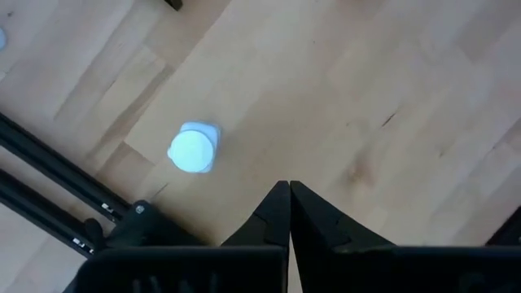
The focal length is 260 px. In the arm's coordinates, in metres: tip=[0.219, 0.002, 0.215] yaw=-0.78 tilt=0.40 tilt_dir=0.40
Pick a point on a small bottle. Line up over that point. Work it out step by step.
Small bottle: pixel (192, 150)
Spot straight below the gripper: (243, 167)
Error right in the image: about -0.054 m
Error up in the image: about 0.020 m
Image right, in the arm's axes = (cos(yaw), sin(yaw)) = (cos(-0.78), sin(-0.78)) = (0.711, -0.703)
Image up, in the arm's axes = (-sin(yaw), cos(yaw)) = (0.703, 0.711)
Move = error right * image right + error up * image up = -0.054 * (0.711, -0.703) + 0.020 * (0.703, 0.711) = (-0.024, 0.052) m
New position = tip + move = (0.219, 0.002) + (-0.024, 0.052) = (0.195, 0.054) m
Distance to move = sqrt((-0.024)^2 + 0.052^2) = 0.057 m
Already lined up (within 0.02 m)? 0.057 >= 0.02, so no
